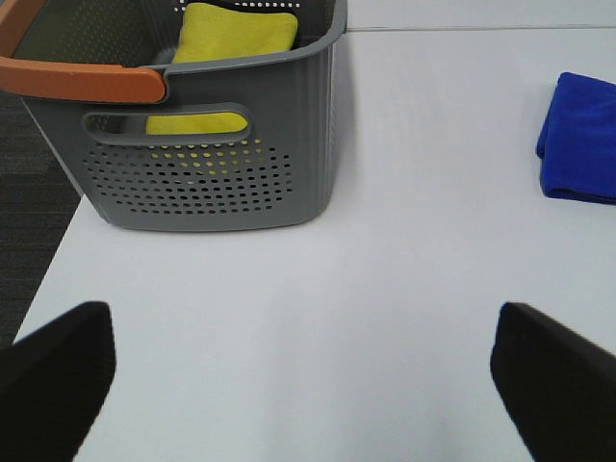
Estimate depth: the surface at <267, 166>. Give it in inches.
The z-distance from the camera to the surface at <267, 166> is 13.9 in.

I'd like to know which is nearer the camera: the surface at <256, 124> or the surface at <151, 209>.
Of the surface at <151, 209> and the surface at <256, 124>, the one nearer the lens is the surface at <256, 124>.

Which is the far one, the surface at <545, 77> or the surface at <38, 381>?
Out of the surface at <545, 77> and the surface at <38, 381>, the one further from the camera is the surface at <545, 77>.

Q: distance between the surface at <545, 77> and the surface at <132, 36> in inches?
The surface at <545, 77> and the surface at <132, 36> are 17.8 in apart.

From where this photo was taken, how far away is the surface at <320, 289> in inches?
From where the picture was taken, the surface at <320, 289> is about 15.0 in away.

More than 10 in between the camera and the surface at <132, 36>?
yes

